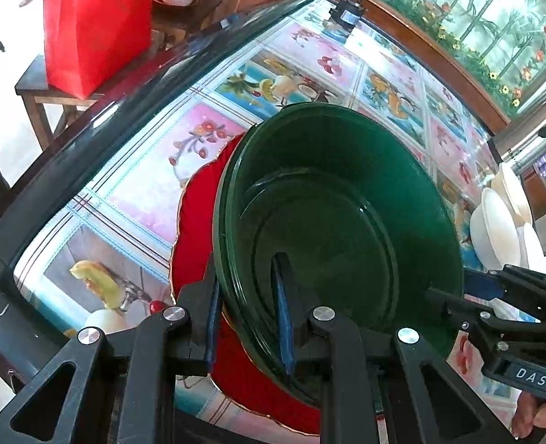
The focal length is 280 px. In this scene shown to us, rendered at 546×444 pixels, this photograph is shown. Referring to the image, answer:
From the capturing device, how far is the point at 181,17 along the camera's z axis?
71.5cm

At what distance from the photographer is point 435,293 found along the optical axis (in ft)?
0.49

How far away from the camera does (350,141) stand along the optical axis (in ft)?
0.59

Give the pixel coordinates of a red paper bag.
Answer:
[98,18]

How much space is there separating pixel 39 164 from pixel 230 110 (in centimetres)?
17.2

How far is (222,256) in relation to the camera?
95 millimetres

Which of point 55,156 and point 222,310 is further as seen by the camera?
point 55,156

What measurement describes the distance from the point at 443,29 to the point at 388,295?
55.68 inches

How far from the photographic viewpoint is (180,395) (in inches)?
5.27

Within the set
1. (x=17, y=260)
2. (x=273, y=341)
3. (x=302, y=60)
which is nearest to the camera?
(x=273, y=341)

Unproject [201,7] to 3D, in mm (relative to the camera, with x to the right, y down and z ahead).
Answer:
(-247, -779, 780)

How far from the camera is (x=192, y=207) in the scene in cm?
14.0

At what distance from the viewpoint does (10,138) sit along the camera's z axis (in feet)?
2.40

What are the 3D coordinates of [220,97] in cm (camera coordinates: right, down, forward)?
(-4.8, -11.7, 24.3)

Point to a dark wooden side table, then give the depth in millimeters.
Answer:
(36, 86), 425 millimeters

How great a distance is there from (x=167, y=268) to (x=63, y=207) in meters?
0.08

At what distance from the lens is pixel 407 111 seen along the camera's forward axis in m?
0.39

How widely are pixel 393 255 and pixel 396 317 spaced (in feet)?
0.15

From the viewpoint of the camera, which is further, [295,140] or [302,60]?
[302,60]
